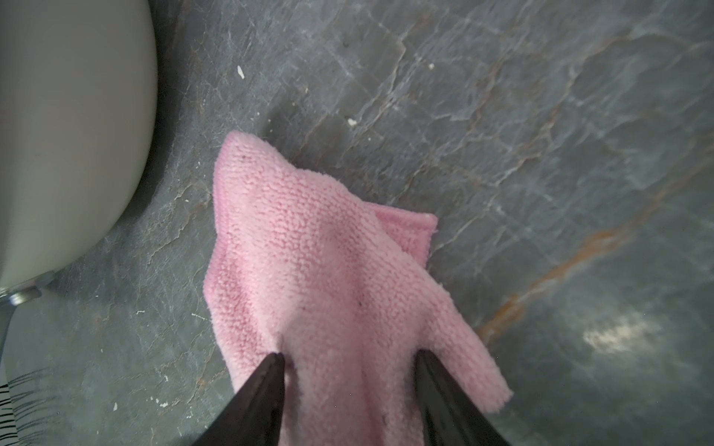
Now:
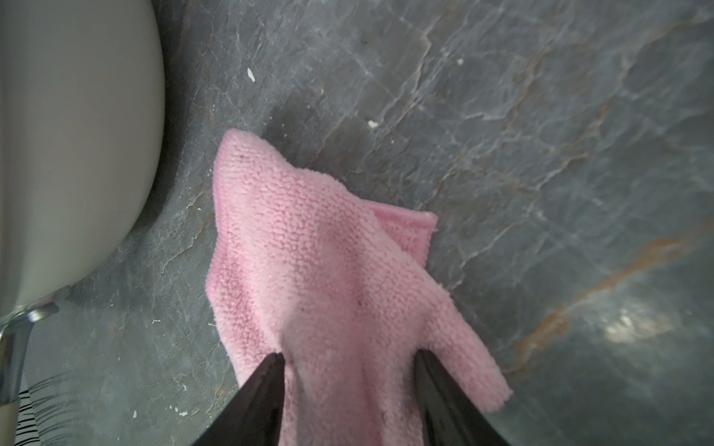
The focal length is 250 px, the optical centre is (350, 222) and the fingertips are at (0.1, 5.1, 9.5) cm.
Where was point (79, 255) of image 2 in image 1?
[63, 242]
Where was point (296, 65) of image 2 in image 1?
[283, 64]
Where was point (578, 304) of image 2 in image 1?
[531, 293]
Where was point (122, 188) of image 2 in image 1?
[110, 176]
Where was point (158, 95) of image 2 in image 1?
[151, 89]
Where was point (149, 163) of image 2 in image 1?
[139, 155]
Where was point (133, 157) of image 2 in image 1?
[122, 147]
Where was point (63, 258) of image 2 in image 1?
[48, 244]
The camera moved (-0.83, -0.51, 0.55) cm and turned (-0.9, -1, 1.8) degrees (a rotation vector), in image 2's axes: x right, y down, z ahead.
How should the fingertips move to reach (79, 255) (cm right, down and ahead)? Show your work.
In image 1: (63, 242)
Lens distortion: small, but non-square pixels can throw off triangulation
Depth ≈ 13.9 cm
Right of the camera = (x - centre x) × depth / focal length = (79 - 350) × 13.9 / 250 = -15.1 cm
Down from the camera = (y - centre y) × depth / focal length = (255 - 222) × 13.9 / 250 = 1.8 cm
Offset = (right, down, depth) - fingertips = (-15.1, 1.8, 13.9) - (0.1, 5.1, 9.5) = (-15.2, -3.3, 4.4) cm
Between the fingers? no
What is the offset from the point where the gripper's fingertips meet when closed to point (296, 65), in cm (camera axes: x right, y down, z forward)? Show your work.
In image 1: (283, 64)
Lens distortion: small
Without the rotation = (283, 64) rotated by (0.9, 1, -1.8) degrees = (282, 61)
Parallax in x = 282 - 296 = -14 px
Pixels from centre = 282 - 350 = -68 px
Depth = (focal length × move right - pixels from centre × move ahead) / parallax = (250 × (-0.83) - (-68) × 0.55) / (-14) = (-207.5 - (-37.4)) / (-14) = -170.1 / (-14) = 12.2 cm
Right of the camera ≈ -2.6 cm
Down from the camera ≈ -7.2 cm
Offset = (right, down, depth) - fingertips = (-2.6, -7.2, 12.2) - (0.1, 5.1, 9.5) = (-2.7, -12.3, 2.7) cm
Between the fingers? no
